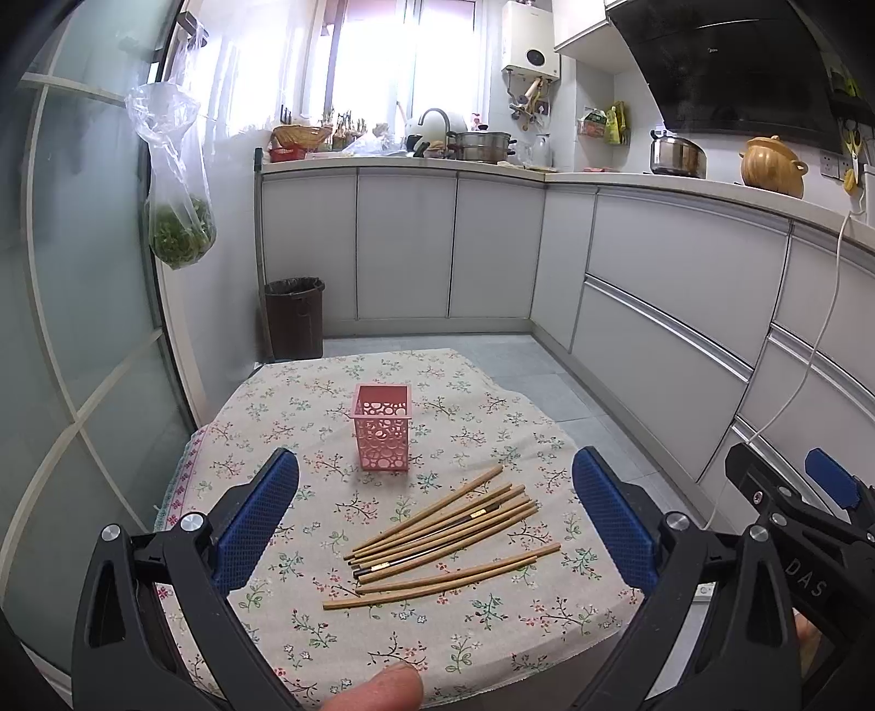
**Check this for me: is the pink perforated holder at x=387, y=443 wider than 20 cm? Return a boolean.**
false

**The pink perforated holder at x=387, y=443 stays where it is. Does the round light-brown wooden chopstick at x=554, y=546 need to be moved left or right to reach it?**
left

